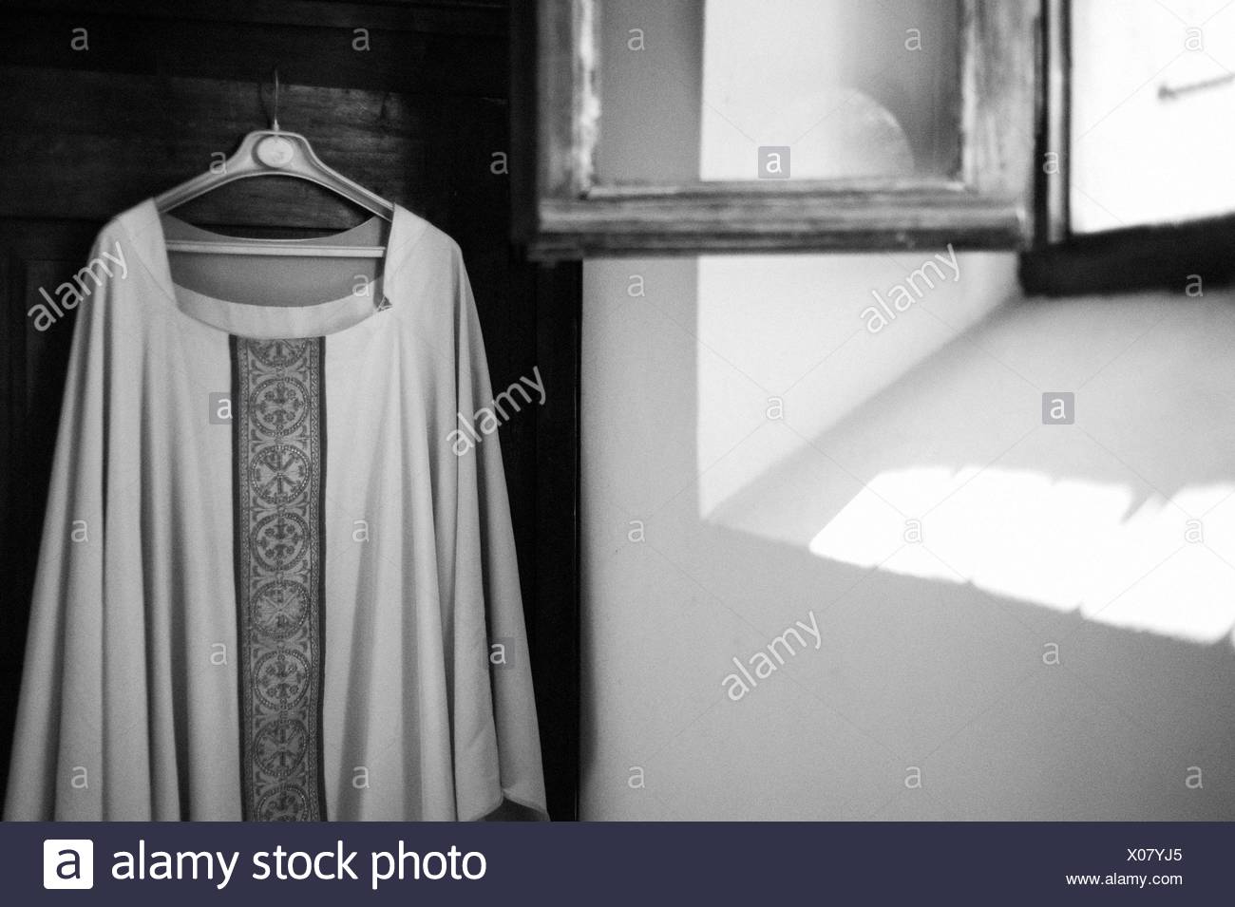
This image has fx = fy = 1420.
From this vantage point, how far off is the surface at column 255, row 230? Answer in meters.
about 2.04 m
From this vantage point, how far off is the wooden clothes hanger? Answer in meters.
about 1.96 m
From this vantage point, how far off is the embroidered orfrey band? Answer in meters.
about 1.96 m
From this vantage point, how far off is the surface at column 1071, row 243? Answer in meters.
about 1.85 m
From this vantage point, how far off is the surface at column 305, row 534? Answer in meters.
about 1.96 m
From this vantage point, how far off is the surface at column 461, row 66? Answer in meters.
about 2.09 m
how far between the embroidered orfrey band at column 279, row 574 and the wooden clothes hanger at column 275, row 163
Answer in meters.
about 0.57 m
